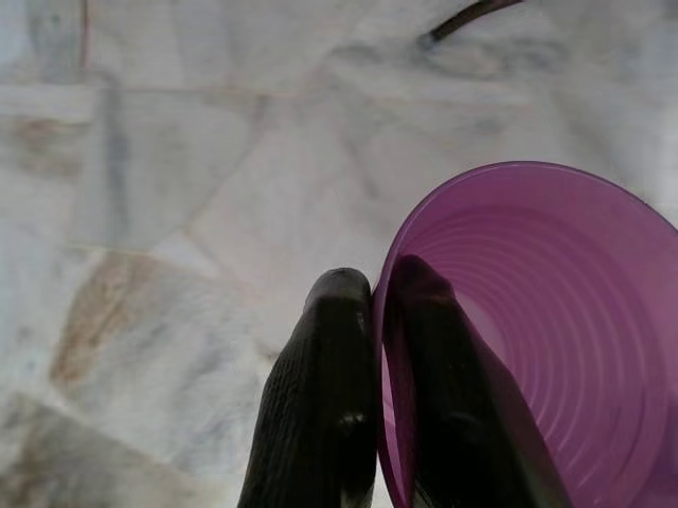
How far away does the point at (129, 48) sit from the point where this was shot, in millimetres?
Roughly 873 mm.
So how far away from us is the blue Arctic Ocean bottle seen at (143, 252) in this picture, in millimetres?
No blue Arctic Ocean bottle in view.
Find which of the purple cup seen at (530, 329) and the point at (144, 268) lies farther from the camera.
The point at (144, 268).
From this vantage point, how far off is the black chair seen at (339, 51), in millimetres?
Not in this picture.
